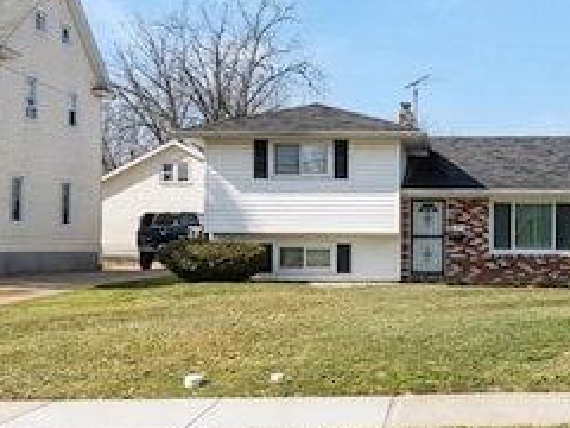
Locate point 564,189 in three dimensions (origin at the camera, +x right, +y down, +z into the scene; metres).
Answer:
(7.02, -0.63, 21.83)

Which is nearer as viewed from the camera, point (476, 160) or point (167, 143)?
point (476, 160)

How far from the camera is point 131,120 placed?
51.3 meters

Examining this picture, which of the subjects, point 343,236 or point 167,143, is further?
point 167,143

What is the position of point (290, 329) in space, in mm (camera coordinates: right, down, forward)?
(103, 1595, 12411)

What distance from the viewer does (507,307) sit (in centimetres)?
1410

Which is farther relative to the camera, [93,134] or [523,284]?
[93,134]

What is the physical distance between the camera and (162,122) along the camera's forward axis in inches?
1920

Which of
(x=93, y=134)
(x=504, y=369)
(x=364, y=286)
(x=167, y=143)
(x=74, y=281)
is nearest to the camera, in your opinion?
(x=504, y=369)

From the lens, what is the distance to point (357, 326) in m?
12.3

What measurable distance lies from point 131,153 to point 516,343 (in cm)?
4631

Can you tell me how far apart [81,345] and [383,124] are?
500 inches

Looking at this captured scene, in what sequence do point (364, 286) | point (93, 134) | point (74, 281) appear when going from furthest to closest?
1. point (93, 134)
2. point (74, 281)
3. point (364, 286)

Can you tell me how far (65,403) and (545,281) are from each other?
51.7 ft

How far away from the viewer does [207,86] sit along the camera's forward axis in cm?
4770

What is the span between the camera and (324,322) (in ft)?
42.3

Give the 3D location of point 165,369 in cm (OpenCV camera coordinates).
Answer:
(-132, 176, 1028)

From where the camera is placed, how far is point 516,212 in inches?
891

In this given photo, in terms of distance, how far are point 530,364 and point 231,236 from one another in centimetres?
1404

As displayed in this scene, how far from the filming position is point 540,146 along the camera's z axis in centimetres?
2502

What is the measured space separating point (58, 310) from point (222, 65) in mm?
32772

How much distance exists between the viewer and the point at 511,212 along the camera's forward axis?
22653 mm

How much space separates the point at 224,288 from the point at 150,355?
25.4ft
